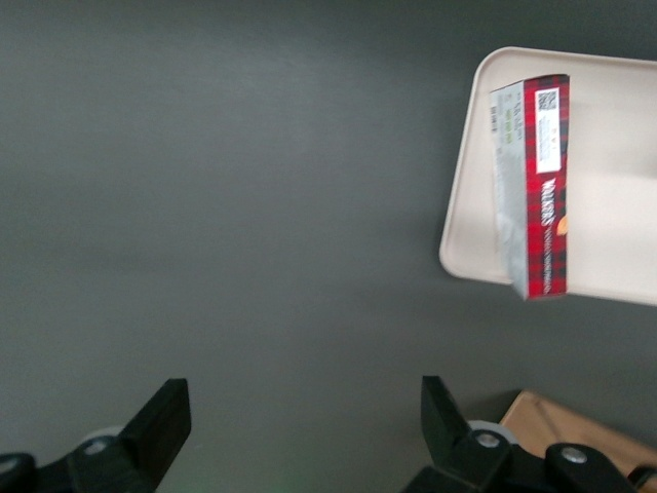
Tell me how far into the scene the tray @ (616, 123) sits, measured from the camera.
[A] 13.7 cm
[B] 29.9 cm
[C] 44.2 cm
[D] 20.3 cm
[C]

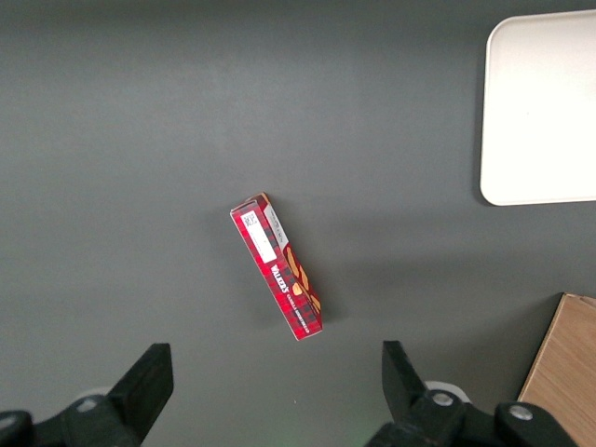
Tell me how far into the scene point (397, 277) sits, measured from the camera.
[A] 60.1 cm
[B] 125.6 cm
[A]

